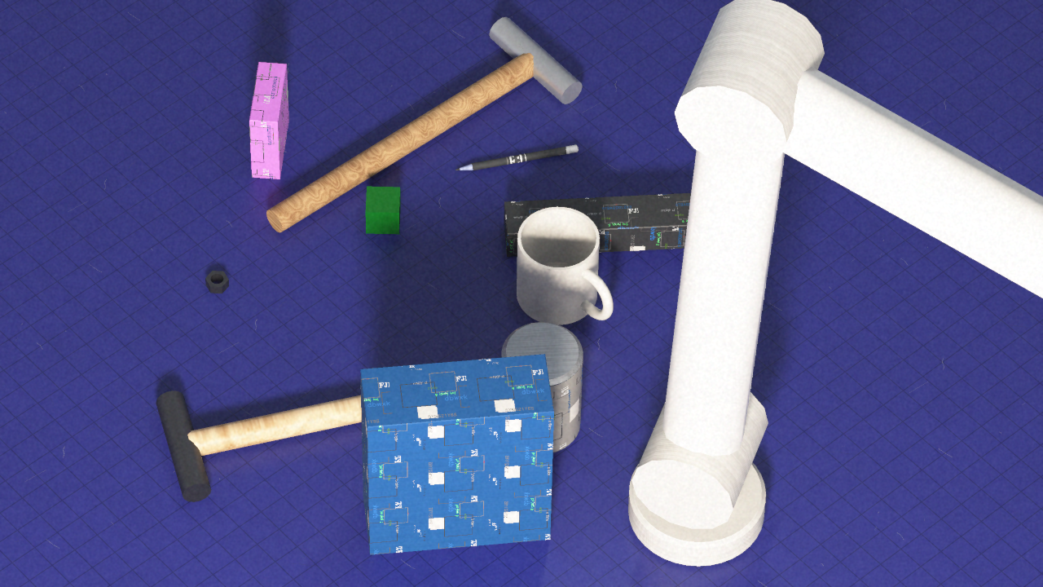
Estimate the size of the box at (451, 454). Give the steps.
Physical size ≈ 16.9 cm
Edges: (363, 462), (553, 446)
Size in the image = √((553 − 363)² + (462 − 446)²) = 191 px
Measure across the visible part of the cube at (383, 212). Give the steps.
Physical size ≈ 4.4 cm
Edges: (383, 187), (383, 233)
Size in the image = 233 − 187 = 46 px
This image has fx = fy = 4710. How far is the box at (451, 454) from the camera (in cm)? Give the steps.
Distance = focal length × physical size ÷ size in the image = 4710 × 16.9 ÷ 191 = 416.7 cm
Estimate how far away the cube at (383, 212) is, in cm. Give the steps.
Distance = focal length × physical size ÷ size in the image = 4710 × 4.4 ÷ 46 = 450.5 cm
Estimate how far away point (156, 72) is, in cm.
461.9
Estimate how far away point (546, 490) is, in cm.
421.1
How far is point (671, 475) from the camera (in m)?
4.17
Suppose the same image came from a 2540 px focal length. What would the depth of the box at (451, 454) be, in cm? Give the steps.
Distance = focal length × physical size ÷ size in the image = 2540 × 16.9 ÷ 191 = 224.7 cm
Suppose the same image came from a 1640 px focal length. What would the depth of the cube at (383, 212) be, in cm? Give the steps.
Distance = focal length × physical size ÷ size in the image = 1640 × 4.4 ÷ 46 = 156.9 cm
